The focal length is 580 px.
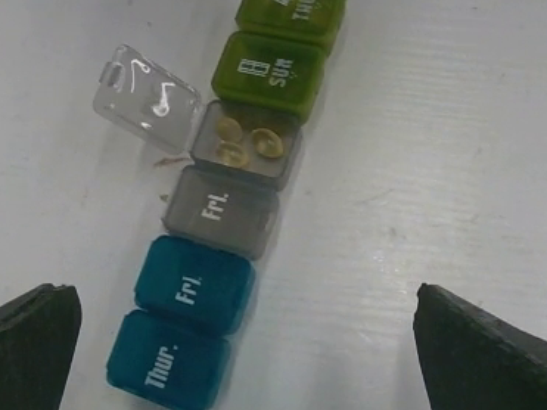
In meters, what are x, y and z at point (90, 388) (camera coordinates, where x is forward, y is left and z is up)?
(0.222, 0.072, -0.073)

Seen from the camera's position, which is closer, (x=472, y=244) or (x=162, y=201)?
(x=472, y=244)

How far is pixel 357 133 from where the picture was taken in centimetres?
23.5

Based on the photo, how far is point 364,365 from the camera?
8.20 inches

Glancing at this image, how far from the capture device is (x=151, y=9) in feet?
0.887

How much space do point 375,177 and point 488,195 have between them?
0.042 meters

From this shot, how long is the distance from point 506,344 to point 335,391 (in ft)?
0.375

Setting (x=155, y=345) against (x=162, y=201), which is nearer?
(x=155, y=345)

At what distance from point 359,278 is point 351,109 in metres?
0.069

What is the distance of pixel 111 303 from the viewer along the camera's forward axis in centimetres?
23.1

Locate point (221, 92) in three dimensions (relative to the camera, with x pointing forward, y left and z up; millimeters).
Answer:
(224, 20, 43)

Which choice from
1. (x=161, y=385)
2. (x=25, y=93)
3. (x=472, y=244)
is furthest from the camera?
(x=25, y=93)

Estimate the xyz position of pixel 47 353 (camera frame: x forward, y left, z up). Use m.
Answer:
(0.127, 0.051, -0.034)

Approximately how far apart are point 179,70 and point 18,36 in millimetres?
89

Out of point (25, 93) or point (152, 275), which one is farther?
point (25, 93)

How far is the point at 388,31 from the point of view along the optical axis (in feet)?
0.808

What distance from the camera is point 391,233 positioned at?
22.1 centimetres

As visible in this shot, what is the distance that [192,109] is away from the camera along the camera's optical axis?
22.3cm

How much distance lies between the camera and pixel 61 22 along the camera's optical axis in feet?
0.911

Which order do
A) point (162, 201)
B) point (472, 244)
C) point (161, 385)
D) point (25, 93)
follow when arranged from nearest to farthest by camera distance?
point (161, 385) → point (472, 244) → point (162, 201) → point (25, 93)

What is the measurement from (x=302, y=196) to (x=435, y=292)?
10.0cm

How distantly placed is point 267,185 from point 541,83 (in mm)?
114

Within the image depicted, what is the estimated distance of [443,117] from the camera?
23.1 centimetres
